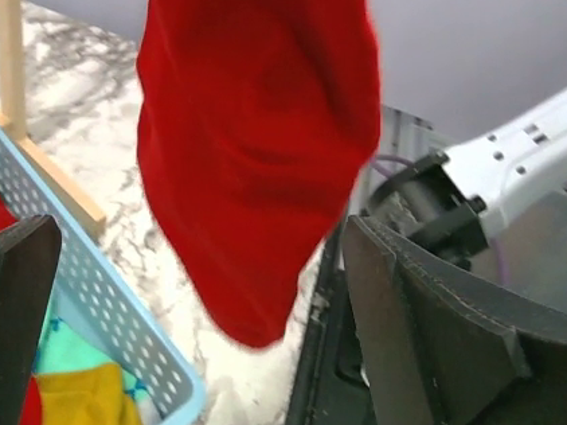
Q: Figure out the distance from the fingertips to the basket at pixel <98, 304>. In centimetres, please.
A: around 26.6 centimetres
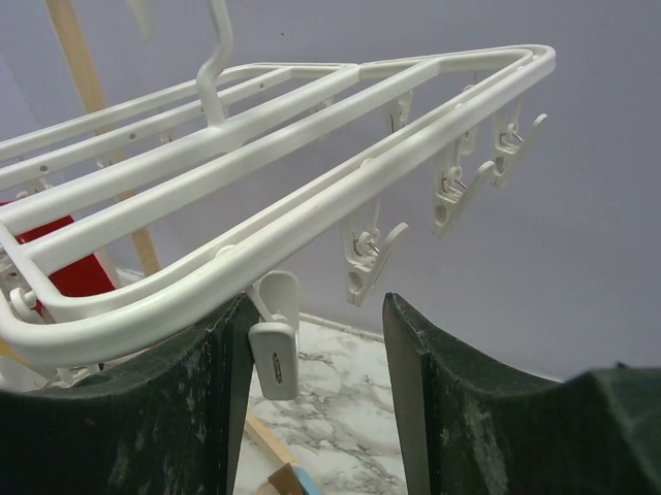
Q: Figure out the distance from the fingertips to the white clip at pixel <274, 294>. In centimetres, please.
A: around 1.7 centimetres
